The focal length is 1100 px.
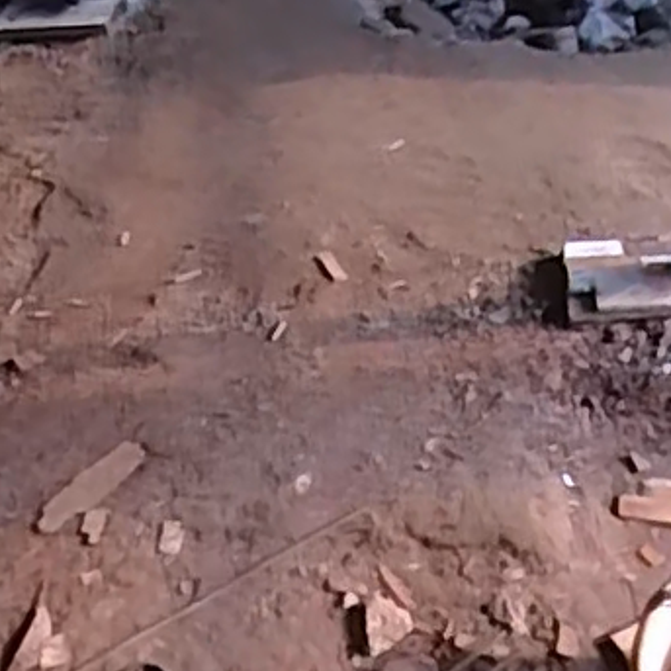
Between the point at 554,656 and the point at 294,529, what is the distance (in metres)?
0.400

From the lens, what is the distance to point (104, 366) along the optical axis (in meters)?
1.984

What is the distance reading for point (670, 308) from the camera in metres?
1.749

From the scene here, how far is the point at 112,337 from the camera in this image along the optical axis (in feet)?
6.720

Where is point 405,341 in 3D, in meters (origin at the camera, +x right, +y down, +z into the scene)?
(0.120, 0.009, 1.871)

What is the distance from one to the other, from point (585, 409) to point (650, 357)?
5.78 inches

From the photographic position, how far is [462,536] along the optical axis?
1.565 m

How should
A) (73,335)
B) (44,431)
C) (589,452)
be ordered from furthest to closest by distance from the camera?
(73,335) > (44,431) > (589,452)

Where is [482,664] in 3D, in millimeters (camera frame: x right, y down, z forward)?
(191, 424, 1454)

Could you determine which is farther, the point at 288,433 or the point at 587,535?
the point at 288,433

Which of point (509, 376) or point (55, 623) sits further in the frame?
point (509, 376)

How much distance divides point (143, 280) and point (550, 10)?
1367 millimetres

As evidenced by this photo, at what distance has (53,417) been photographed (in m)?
1.935

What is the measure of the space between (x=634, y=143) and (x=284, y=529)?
101.6 cm

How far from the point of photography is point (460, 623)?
4.907ft

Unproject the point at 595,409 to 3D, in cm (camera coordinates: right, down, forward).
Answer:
(40.3, 11.5, 169.5)

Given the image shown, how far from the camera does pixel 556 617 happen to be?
4.911 feet

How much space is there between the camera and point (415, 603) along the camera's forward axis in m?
1.524

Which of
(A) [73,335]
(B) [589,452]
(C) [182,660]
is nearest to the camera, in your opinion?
(C) [182,660]

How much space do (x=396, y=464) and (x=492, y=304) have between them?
1.244 feet

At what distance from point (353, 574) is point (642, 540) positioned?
421 millimetres

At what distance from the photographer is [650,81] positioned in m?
2.261

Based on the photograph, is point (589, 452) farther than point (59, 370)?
No
